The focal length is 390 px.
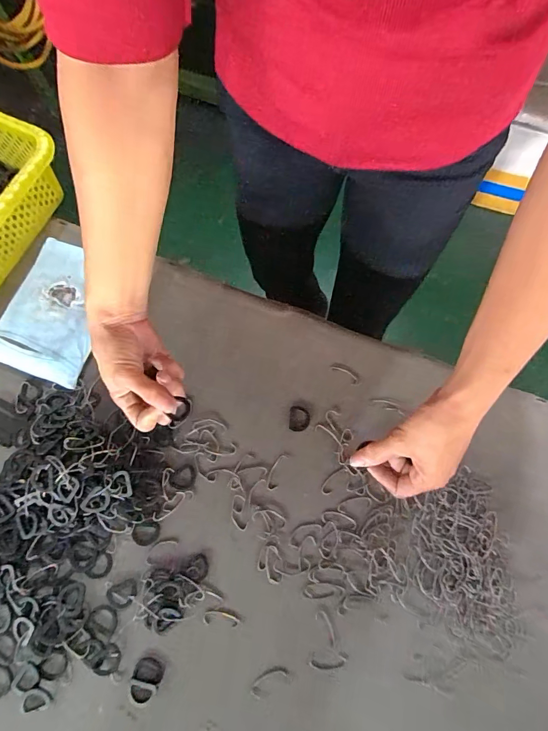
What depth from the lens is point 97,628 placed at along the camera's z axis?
1.308ft

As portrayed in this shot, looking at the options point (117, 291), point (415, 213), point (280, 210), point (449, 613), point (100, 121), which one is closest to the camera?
point (100, 121)

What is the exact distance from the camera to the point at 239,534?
1.385 ft

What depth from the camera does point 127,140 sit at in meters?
0.296

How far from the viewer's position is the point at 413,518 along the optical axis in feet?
1.397

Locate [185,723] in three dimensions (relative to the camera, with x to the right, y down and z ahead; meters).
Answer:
(-0.084, 0.342, 0.375)

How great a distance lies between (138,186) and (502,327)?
0.989 ft

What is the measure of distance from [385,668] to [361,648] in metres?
0.031

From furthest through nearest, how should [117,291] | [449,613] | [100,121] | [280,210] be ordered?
[280,210]
[449,613]
[117,291]
[100,121]

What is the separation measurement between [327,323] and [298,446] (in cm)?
15.1

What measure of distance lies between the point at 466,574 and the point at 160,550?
12.65 inches

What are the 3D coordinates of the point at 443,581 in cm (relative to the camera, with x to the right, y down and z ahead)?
(17.6, 22.5, 40.8)

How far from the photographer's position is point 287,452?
0.442m

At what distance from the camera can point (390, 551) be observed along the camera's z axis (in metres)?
0.418

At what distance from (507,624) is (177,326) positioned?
1.538 ft

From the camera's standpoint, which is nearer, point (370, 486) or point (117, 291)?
point (117, 291)

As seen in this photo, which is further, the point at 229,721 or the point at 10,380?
the point at 10,380

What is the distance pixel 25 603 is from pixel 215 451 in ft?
0.795

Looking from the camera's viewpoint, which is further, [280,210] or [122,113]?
[280,210]

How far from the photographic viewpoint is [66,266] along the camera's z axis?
1.563 ft

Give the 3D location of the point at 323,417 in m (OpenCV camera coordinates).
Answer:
(0.057, 0.060, 0.451)

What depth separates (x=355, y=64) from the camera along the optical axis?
0.295 meters

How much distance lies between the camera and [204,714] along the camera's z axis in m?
0.374
